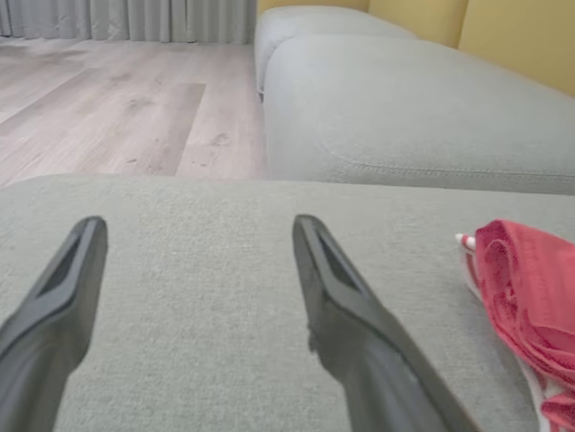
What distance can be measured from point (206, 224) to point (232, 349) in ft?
0.436

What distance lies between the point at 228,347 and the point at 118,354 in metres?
0.058

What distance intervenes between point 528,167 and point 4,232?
61.3cm

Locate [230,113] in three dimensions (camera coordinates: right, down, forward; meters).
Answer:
(-0.234, -0.419, 1.884)

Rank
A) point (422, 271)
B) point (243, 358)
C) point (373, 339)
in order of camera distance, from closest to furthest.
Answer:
point (373, 339) < point (243, 358) < point (422, 271)

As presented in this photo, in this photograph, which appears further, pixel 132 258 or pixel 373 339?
pixel 132 258

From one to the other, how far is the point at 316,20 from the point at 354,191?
162.7 cm

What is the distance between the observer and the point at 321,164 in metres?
0.660

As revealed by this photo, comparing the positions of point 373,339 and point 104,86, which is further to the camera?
point 104,86

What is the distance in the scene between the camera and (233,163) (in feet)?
4.706

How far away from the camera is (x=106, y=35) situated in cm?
335.5

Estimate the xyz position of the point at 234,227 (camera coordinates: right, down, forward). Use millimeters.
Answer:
(-41, 9, 358)

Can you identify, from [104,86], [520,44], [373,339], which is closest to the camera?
[373,339]

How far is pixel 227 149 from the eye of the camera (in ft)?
5.025

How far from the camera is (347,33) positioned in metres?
1.612

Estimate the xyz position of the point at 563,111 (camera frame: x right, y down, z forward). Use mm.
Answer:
(436, -169, 823)

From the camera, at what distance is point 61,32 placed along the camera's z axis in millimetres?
3296

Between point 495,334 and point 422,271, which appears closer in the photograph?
point 495,334

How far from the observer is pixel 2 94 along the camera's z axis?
1896 millimetres

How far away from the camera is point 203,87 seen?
7.304 feet

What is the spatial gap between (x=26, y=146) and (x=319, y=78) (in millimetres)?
1012

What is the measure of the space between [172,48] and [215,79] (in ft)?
3.268

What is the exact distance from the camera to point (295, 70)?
1.120 meters
